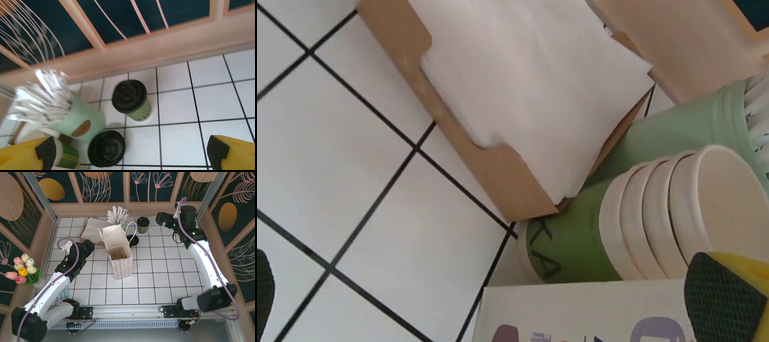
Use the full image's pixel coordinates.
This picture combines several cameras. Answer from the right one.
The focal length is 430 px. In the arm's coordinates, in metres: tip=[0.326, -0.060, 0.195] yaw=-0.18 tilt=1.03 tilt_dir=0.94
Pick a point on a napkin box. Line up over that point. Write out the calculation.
Napkin box: at (497, 70)
Going straight down, the gripper lands at: (276, 290)
Error right in the picture ≈ 0.124 m
Error up in the picture ≈ 0.159 m
Picture right, in the arm's axes = (cos(yaw), sin(yaw)) = (cos(-0.18), sin(-0.18)) = (0.984, -0.179)
Picture up, in the arm's axes = (-sin(yaw), cos(yaw)) = (0.179, 0.984)
Move = error right * picture right + error up * picture up = 0.124 * (0.984, -0.179) + 0.159 * (0.179, 0.984) = (0.150, 0.134) m
Target = tip + move = (0.326, -0.060) + (0.150, 0.134) = (0.476, 0.074) m
Length of the move = sqrt(0.150^2 + 0.134^2) = 0.201 m
Already lined up (within 0.02 m)? 0.201 >= 0.02, so no
